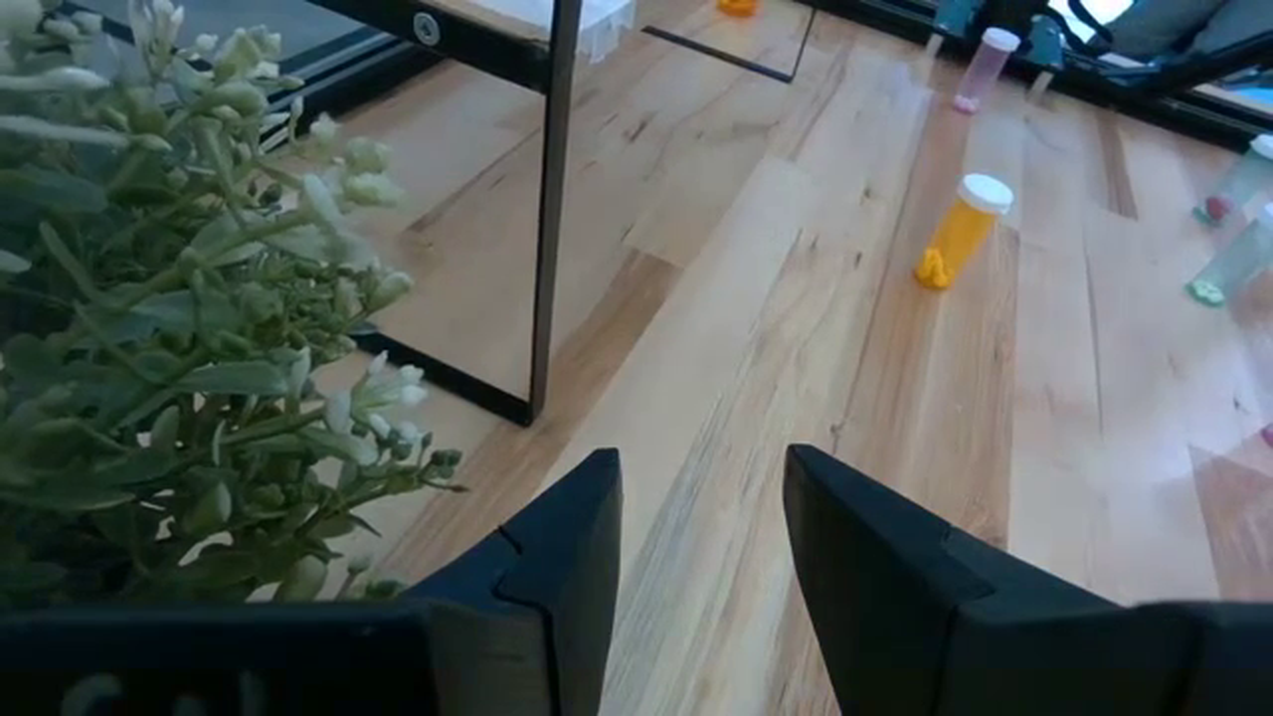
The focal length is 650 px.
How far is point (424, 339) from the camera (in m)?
0.277
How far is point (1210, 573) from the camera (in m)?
0.268
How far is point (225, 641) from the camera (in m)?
0.036
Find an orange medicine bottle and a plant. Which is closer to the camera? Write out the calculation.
Orange medicine bottle: at (983, 201), depth ≈ 32.3 cm
Plant: at (191, 277), depth ≈ 9.7 cm
Depths: 9.7 < 32.3
Closer: plant
